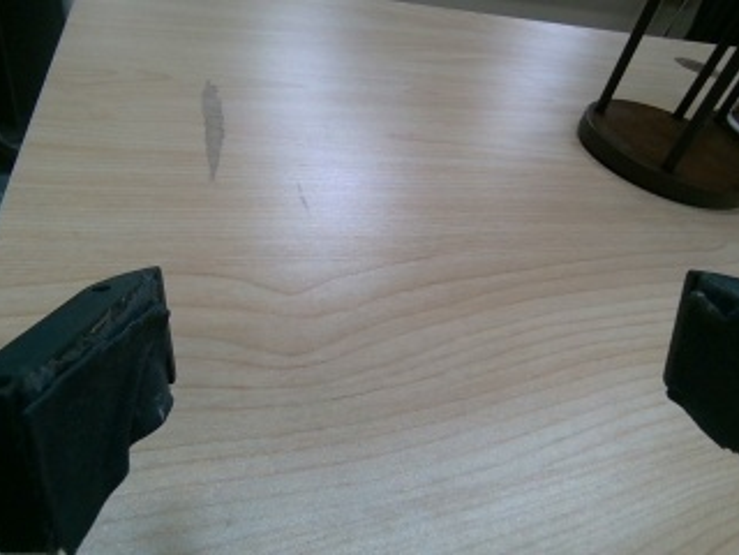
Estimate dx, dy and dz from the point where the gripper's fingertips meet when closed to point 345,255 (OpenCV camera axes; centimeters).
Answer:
(-1.8, -1.0, 7.6)

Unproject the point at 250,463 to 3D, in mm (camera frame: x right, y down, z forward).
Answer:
(-29, 46, 124)

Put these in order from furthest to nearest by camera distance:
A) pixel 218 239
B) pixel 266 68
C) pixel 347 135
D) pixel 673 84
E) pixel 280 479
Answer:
pixel 673 84, pixel 266 68, pixel 347 135, pixel 218 239, pixel 280 479

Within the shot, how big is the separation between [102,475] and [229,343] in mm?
79

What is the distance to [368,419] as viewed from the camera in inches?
5.48

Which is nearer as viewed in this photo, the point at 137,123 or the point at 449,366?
the point at 449,366

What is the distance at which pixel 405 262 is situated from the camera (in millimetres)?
191

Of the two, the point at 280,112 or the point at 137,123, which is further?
the point at 280,112

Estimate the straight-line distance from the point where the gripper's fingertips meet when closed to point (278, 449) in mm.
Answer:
56

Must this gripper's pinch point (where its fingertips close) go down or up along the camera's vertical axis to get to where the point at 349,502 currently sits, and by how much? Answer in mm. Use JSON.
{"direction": "down", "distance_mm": 53}

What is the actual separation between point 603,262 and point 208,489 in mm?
180

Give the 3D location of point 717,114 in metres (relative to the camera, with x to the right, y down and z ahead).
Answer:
(0.242, -0.113, 0.347)

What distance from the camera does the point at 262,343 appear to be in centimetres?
15.1

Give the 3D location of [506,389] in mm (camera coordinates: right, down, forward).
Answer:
(43, 35, 156)

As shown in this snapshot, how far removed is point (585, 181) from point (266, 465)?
0.225 m

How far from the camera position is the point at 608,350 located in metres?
0.177

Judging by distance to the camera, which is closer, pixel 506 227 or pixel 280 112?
pixel 506 227

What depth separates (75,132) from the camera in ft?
0.694

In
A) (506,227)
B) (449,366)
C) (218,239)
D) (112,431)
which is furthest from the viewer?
(506,227)

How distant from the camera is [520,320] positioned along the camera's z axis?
180mm

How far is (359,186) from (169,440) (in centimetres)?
13.6

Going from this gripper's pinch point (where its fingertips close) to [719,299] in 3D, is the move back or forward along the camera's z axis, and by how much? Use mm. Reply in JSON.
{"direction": "back", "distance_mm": 36}

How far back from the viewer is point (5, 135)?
109.8 centimetres

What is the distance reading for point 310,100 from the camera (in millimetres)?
275

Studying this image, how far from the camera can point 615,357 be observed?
175 millimetres

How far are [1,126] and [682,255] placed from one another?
4.358 feet

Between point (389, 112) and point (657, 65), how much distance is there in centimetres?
34.1
